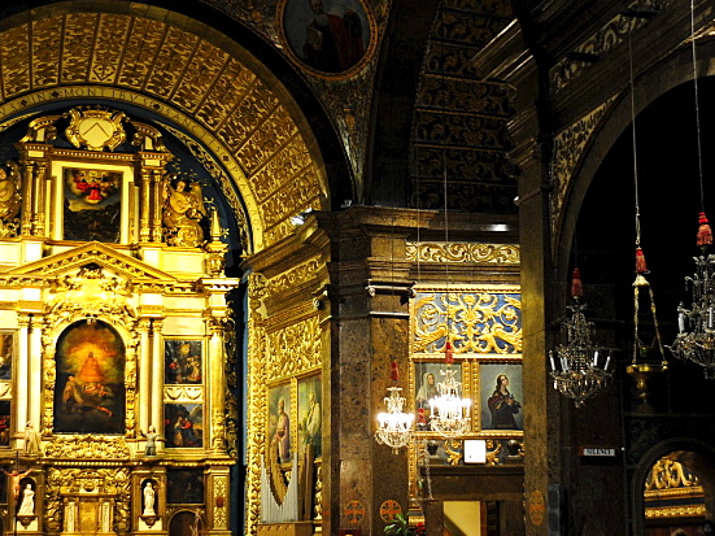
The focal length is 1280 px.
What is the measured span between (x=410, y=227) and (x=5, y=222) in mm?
7999

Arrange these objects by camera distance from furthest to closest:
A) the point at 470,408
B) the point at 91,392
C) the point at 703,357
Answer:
the point at 91,392, the point at 470,408, the point at 703,357

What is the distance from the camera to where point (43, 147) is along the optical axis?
75.3 ft

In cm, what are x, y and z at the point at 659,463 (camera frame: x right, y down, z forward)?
(427, 277, 1799)

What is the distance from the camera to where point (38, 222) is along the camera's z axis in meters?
22.8

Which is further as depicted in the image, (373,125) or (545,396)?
(373,125)

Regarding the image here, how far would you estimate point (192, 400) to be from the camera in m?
23.1

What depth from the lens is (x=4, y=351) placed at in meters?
22.3

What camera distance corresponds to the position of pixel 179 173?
2373cm

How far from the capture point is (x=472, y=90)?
19.5 m

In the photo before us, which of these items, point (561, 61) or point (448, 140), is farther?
point (448, 140)

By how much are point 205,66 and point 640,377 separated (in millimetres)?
12171

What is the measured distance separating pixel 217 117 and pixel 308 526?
7.72 m

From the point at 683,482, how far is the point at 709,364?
8608 millimetres

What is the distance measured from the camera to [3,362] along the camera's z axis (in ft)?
73.1

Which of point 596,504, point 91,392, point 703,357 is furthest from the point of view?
point 91,392

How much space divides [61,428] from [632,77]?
14.3 m

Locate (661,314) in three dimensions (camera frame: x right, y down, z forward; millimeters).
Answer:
(3018, 465, 12707)

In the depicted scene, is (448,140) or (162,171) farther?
(162,171)

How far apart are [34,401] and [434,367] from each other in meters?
7.48

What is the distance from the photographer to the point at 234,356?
2344cm

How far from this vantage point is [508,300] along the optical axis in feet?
64.1

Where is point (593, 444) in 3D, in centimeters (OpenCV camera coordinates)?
(226, 169, 1220)
